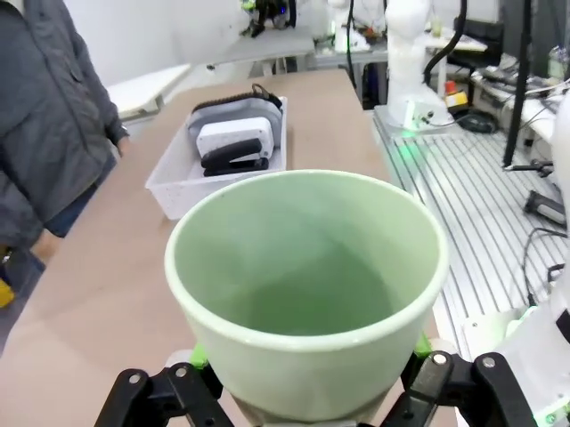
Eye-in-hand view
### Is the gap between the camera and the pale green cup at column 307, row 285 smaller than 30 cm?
yes

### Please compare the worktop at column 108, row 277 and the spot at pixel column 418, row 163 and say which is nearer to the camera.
worktop at column 108, row 277

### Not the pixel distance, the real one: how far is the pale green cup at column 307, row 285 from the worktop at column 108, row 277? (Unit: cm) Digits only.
39.4

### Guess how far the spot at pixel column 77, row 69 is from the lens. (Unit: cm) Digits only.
55.8

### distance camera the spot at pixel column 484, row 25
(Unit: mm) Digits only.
1936

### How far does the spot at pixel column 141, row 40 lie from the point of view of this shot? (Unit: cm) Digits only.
249.0

